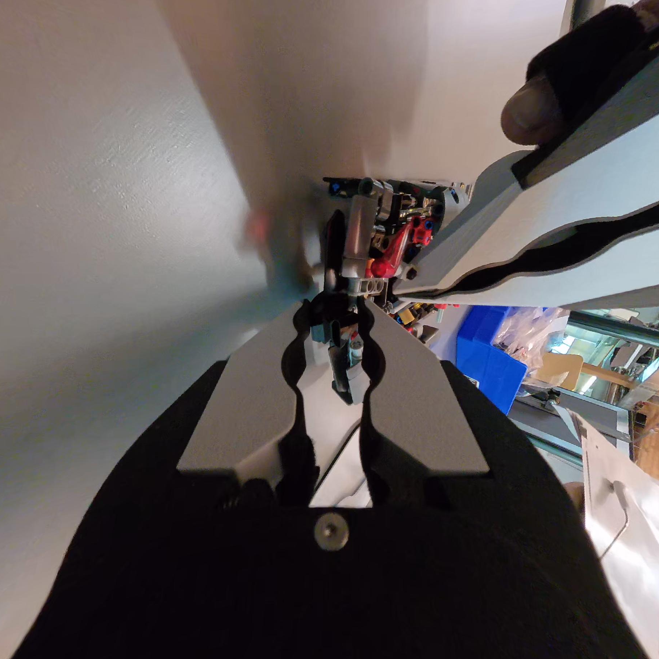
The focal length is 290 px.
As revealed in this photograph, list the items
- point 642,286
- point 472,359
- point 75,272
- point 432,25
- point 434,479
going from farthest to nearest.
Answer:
1. point 472,359
2. point 432,25
3. point 642,286
4. point 75,272
5. point 434,479

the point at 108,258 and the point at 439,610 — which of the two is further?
the point at 108,258

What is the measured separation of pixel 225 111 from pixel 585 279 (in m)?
0.14

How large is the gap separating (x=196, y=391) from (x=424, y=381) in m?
0.07

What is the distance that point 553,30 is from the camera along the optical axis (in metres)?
0.32

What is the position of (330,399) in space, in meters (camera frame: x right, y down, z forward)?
(0.001, 0.053, 0.218)

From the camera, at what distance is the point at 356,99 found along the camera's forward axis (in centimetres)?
13.8

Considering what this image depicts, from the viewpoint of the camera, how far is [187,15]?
8.2 centimetres

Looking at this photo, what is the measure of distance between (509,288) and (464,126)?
192 millimetres

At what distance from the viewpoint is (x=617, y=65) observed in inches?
3.14

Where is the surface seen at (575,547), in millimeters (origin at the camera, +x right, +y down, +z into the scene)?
(43, 38, 50)

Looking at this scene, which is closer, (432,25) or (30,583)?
(30,583)

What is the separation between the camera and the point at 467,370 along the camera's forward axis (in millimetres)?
514

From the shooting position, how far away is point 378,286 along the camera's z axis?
141mm

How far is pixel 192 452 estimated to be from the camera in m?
0.07

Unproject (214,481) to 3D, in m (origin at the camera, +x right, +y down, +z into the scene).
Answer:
(-0.024, 0.032, 0.061)

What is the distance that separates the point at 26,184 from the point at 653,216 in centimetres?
17.5

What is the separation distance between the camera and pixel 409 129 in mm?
179

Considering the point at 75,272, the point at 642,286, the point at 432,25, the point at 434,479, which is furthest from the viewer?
the point at 432,25

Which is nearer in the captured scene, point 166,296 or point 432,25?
point 166,296

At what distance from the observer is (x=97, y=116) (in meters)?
0.08

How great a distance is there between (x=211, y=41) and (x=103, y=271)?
0.08 m

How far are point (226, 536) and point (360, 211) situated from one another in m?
0.11
